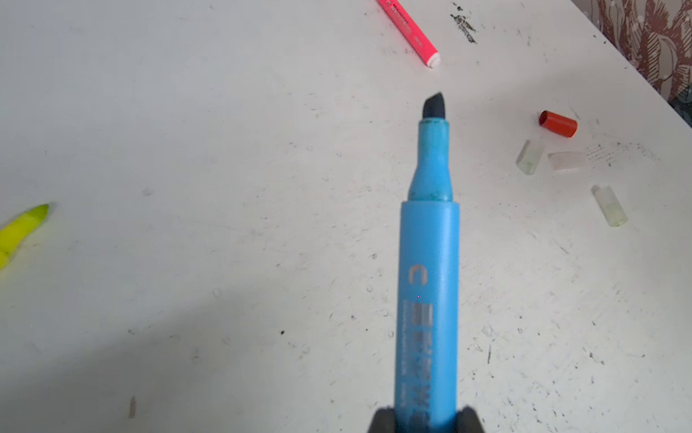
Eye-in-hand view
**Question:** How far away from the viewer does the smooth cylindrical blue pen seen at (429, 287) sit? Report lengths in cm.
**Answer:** About 8.6 cm.

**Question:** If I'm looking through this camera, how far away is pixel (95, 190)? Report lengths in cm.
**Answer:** Approximately 23.9 cm.

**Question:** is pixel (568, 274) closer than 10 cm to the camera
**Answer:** no

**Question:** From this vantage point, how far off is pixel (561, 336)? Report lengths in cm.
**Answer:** Around 25.3 cm.

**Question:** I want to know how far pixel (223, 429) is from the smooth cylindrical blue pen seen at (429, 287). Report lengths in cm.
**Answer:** Around 15.2 cm, point to point.

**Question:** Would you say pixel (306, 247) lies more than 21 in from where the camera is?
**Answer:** no

